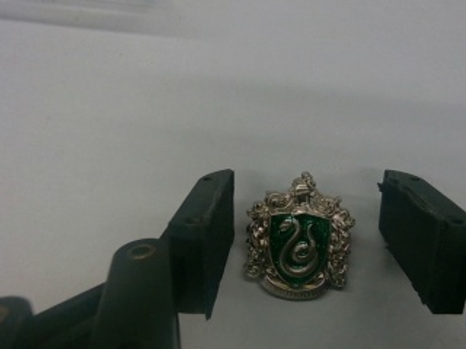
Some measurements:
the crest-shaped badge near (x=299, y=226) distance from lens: 8 centimeters
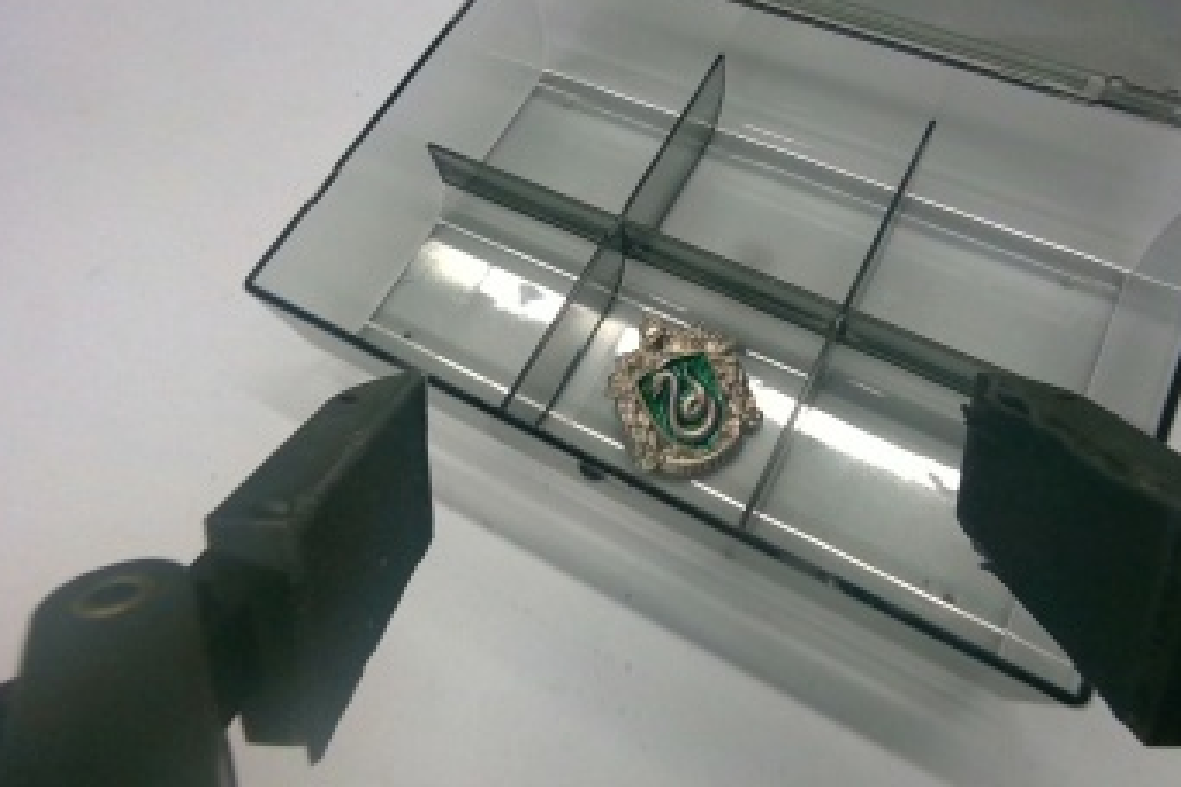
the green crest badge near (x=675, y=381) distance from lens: 19 centimeters
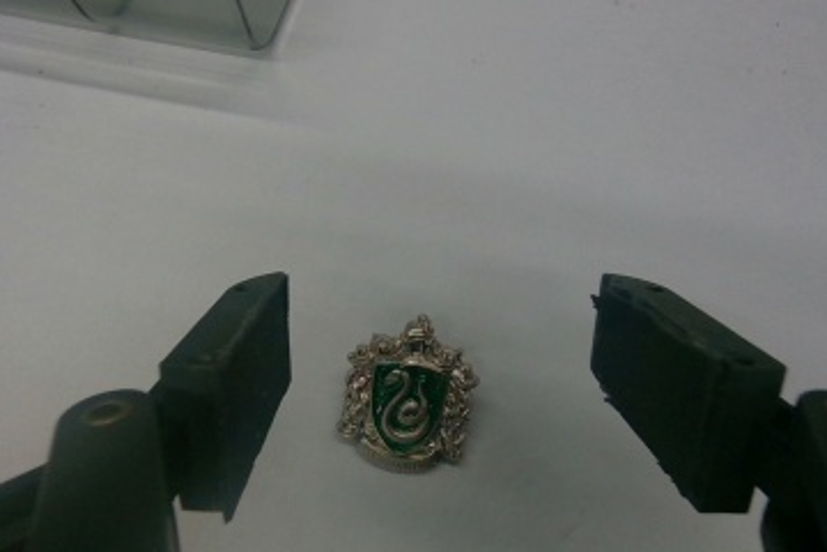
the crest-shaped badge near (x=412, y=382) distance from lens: 13 centimeters
